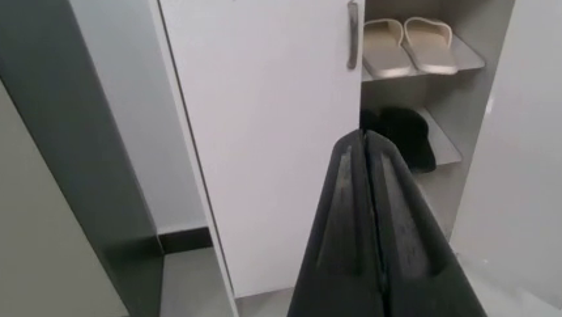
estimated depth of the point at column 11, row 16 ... 539 millimetres.
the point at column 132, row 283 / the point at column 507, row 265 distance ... 704 millimetres.
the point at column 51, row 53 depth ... 638 millimetres.
